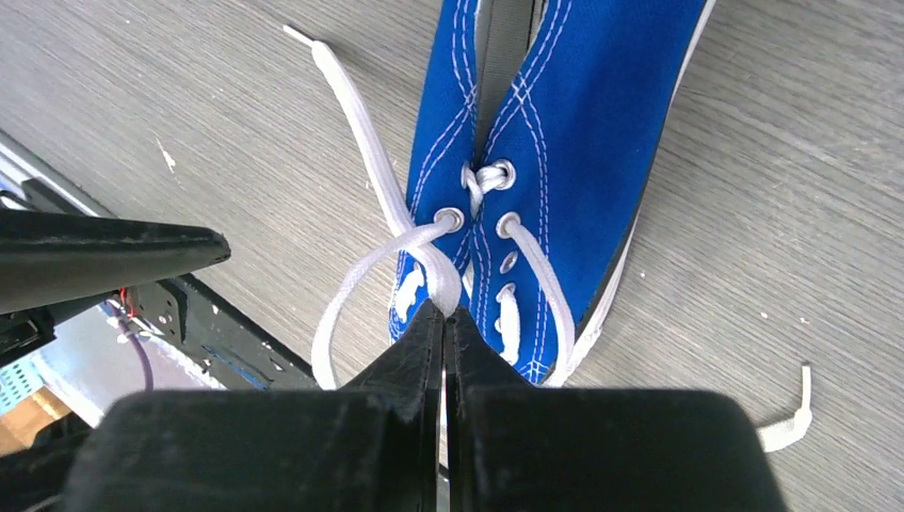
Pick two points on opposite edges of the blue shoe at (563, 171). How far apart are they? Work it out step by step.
Actual span ≈ 5.2 cm
Endpoints: (486, 145), (641, 197)
Apparent span = √((641 − 486)² + (197 − 145)²) = 163 px
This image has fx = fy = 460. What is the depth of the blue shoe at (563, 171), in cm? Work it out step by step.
Depth = focal length × actual span / apparent span = 460 × 5.2 / 163 = 14.7 cm
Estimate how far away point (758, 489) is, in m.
0.03
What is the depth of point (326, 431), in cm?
3.2
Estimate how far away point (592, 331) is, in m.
0.18
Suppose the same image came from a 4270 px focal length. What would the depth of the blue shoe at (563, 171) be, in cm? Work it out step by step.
Depth = focal length × actual span / apparent span = 4270 × 5.2 / 163 = 136.2 cm
